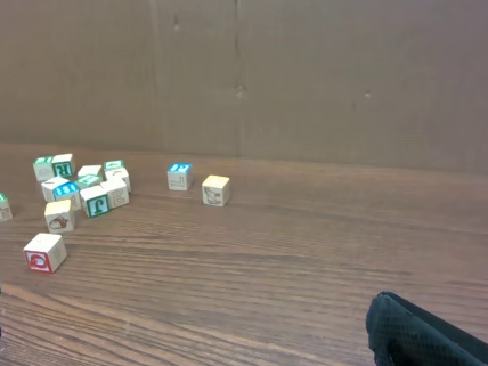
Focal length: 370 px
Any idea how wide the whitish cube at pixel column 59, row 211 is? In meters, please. 0.033 m.
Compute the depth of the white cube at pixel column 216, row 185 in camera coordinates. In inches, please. 19.4 in.
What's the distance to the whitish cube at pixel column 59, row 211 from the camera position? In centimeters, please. 46.0 cm.
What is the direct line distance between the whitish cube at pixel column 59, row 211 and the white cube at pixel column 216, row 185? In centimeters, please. 20.2 cm.
